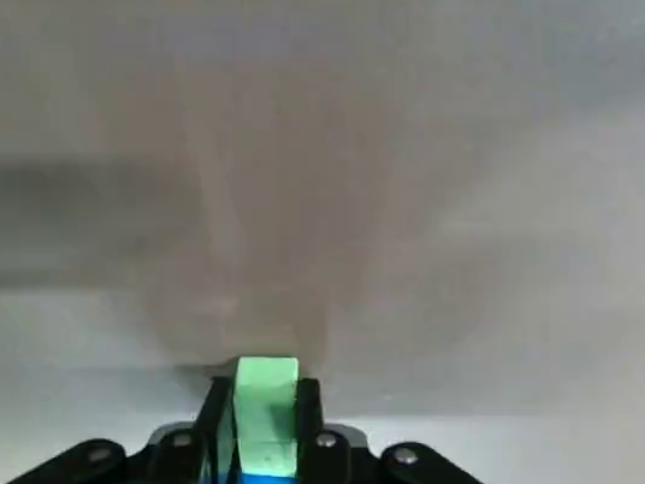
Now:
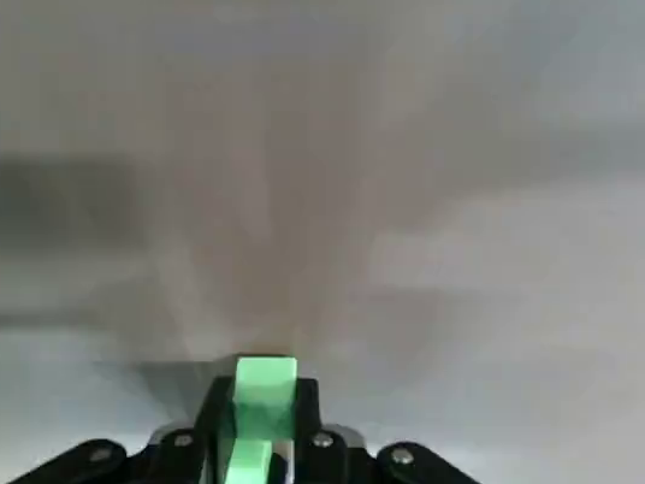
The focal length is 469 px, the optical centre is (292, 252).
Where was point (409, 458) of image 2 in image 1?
on the gripper
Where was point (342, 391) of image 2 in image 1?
[384, 351]
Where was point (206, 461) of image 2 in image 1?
on the gripper
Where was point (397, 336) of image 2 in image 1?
[449, 285]
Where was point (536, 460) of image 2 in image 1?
[592, 428]
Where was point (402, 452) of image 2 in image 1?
on the gripper
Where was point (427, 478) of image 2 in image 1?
on the gripper
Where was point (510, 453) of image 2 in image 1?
[565, 420]
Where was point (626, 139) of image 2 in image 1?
out of view
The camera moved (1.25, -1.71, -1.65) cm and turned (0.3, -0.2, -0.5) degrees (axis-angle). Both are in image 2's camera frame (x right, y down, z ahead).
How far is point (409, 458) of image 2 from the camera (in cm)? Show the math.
Same point in image 1: it moves with the camera, so can't triangulate
Depth by eye ≈ 10.1 cm
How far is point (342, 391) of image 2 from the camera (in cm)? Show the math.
Same point in image 1: (384, 351)
Lens distortion: small
Without the rotation = (384, 351) rotated by (-0.3, 0.2, 0.5) degrees = (385, 354)
Parallax in x = 385 - 342 = 43 px
Pixels from centre = 385 - 292 = 93 px
Depth = (focal length * move right - pixels from centre * move ahead) / parallax = (469 * 1.25 - 93 * (-1.65)) / 43 = (586.25 - (-153.45)) / 43 = 739.7 / 43 = 17.2 cm
